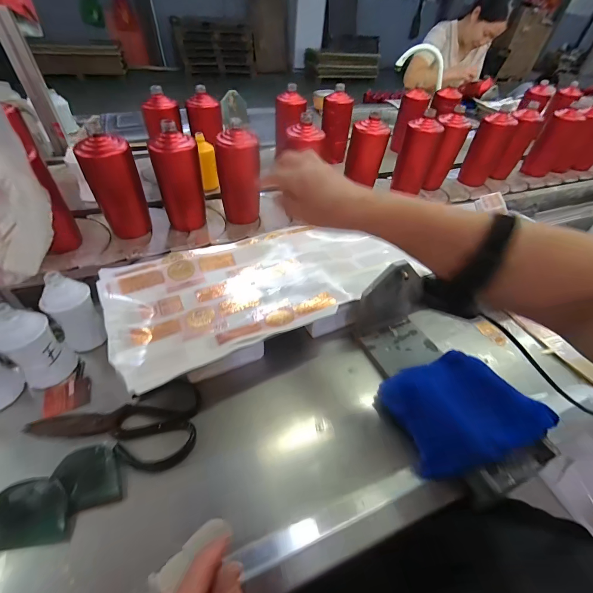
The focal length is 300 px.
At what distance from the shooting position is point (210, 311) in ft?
1.41

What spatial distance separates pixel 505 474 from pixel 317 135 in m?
0.61

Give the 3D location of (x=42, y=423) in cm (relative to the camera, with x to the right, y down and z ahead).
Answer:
(-30.5, 15.2, 35.2)

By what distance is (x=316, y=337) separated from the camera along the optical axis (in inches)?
18.35

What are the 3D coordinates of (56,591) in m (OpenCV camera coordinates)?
(-0.207, 0.253, 0.255)

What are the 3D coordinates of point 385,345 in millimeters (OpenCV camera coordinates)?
(133, 72, 449)

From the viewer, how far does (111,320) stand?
0.39m

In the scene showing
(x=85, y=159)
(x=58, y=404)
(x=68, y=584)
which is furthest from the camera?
(x=85, y=159)

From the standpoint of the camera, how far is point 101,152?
482 mm

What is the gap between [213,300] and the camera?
44.7 cm

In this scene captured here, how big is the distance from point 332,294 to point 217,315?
172mm

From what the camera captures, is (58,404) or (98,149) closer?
(58,404)

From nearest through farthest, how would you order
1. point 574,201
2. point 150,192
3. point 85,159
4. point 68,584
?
point 68,584
point 85,159
point 150,192
point 574,201

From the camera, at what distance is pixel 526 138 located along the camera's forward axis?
82.2cm

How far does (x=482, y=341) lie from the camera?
1.546 ft

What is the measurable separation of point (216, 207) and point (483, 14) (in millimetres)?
1620

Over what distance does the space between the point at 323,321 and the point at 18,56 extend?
920 mm

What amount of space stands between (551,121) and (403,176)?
1.664ft

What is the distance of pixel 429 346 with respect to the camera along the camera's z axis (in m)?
0.45

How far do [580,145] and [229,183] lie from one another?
1078mm

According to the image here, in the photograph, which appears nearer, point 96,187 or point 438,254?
point 438,254

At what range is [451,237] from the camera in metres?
0.26

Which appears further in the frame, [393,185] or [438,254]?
[393,185]
